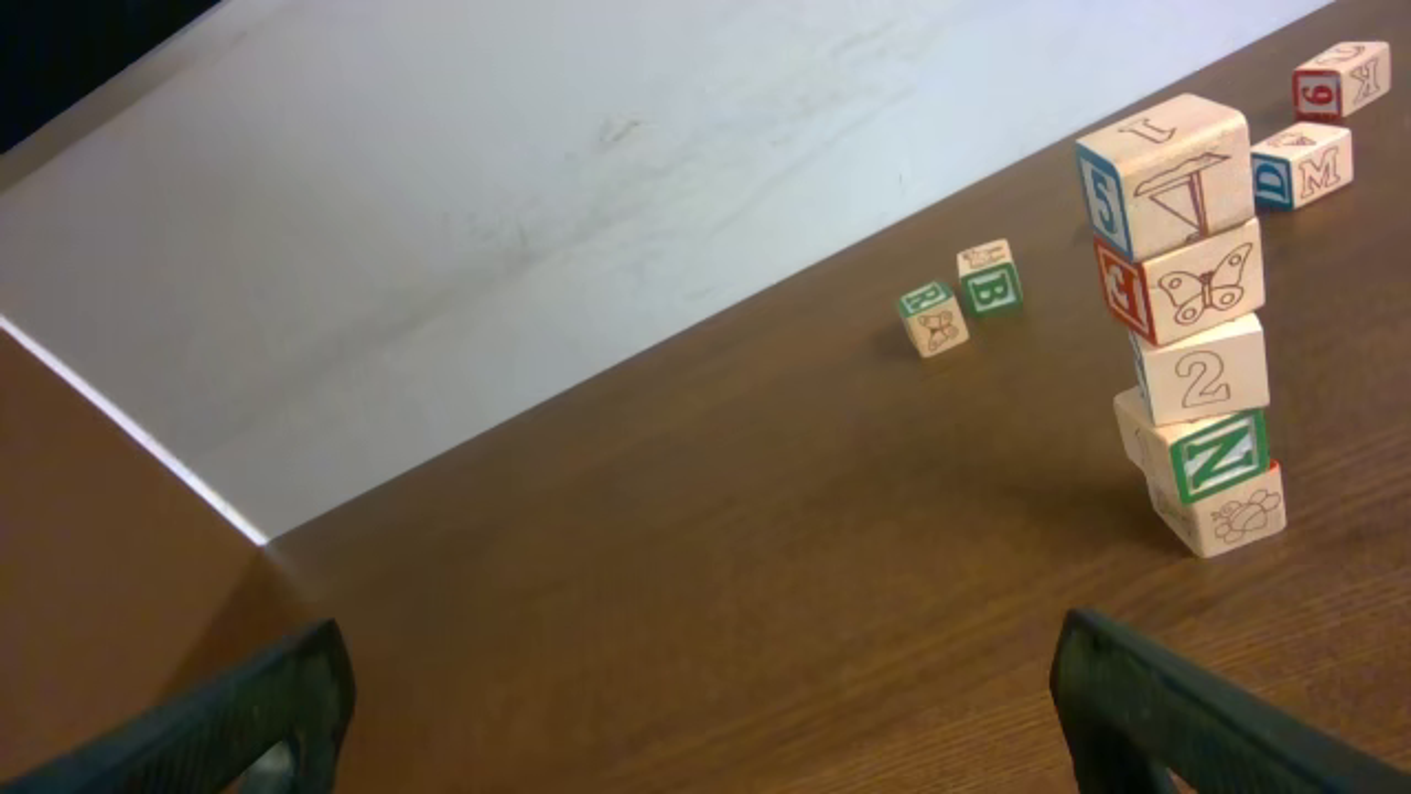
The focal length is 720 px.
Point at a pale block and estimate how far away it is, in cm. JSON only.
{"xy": [1162, 164], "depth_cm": 18.2}
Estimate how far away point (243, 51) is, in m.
0.51
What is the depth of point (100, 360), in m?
0.62
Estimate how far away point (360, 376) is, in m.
0.64
